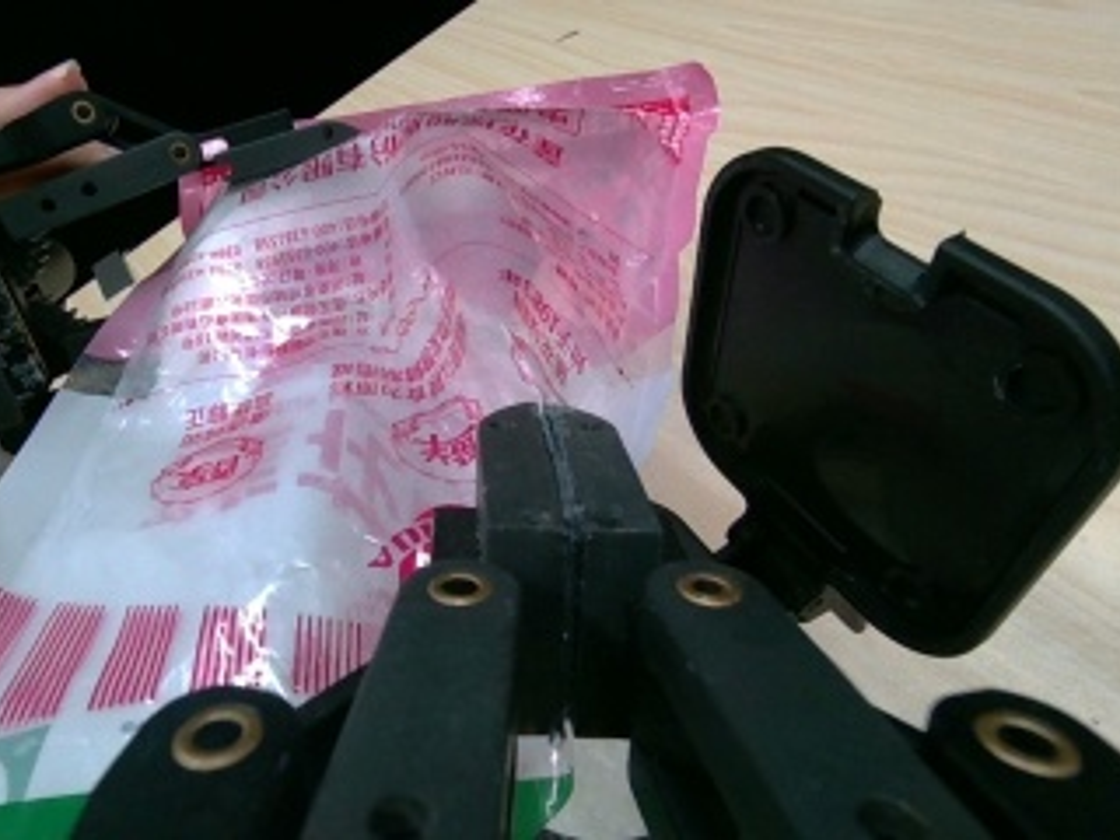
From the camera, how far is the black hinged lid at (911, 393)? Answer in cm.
11.1

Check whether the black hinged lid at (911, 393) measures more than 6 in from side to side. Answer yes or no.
no

